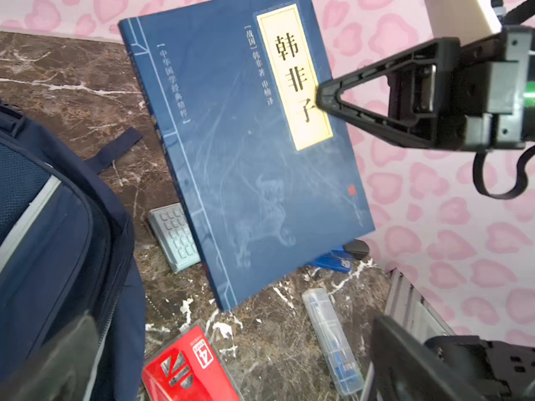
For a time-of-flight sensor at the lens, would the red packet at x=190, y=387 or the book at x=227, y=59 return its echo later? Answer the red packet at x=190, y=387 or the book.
the red packet
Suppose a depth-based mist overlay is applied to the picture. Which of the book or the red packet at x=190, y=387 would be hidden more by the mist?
the red packet
